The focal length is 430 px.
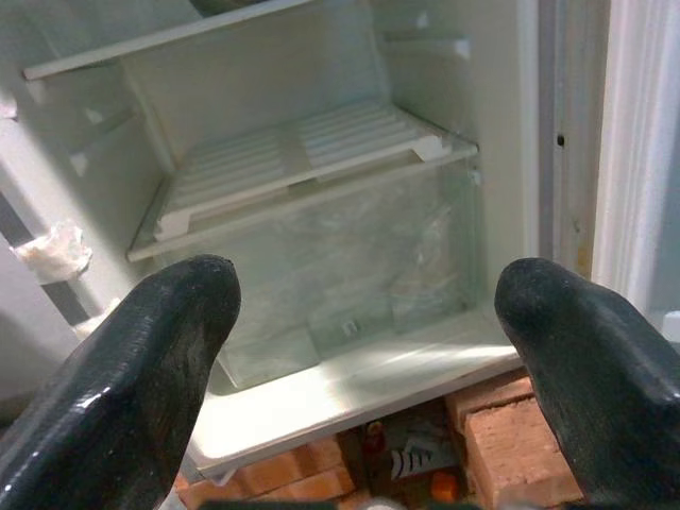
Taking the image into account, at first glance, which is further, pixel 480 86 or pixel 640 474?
pixel 480 86

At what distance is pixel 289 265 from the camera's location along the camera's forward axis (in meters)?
0.48

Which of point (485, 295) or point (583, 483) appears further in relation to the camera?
point (485, 295)

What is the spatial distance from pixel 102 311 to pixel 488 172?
1.297 ft

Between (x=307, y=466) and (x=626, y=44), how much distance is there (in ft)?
1.77

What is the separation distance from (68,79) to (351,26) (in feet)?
1.22

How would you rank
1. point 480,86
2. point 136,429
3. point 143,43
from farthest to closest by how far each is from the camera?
point 480,86 → point 143,43 → point 136,429

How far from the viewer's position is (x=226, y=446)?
489 mm

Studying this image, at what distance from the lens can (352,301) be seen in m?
0.53

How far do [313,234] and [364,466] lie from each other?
396 mm

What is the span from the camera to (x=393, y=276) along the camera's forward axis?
0.53 m

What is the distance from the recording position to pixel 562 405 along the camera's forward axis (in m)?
0.08

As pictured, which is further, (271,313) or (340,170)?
(271,313)

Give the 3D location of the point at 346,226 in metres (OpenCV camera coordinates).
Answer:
(0.007, -0.028, 0.477)

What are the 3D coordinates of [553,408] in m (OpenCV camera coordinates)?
(0.042, 0.031, 0.084)

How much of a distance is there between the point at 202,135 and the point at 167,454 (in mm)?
626

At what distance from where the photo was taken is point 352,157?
1.458ft

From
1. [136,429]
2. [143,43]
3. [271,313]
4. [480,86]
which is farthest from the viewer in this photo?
[271,313]

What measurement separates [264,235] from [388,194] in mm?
140

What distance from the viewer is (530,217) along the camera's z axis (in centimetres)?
41.8

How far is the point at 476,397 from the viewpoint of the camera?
1.714ft

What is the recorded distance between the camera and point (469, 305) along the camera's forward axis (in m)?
0.57

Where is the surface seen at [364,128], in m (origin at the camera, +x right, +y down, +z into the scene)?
(0.029, -0.148, 0.517)
